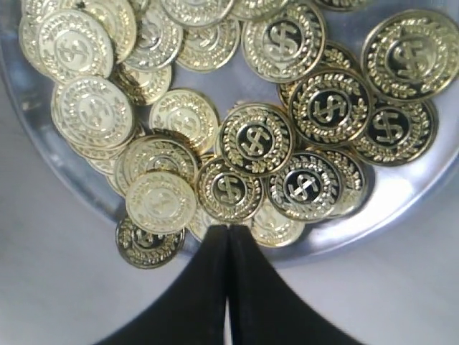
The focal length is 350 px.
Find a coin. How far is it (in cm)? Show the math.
Pixel: (160, 198)
Edges: (137, 179), (185, 227)
Apparent size = √((185 − 137)² + (227 − 179)²) = 68 px
Real size ≈ 3.3 cm
Depth = focal length × real size / apparent size = 350 × 3.3 / 68 = 17.0 cm
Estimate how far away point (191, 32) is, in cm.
14.6
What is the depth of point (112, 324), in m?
0.225
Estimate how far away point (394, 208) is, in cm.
16.0
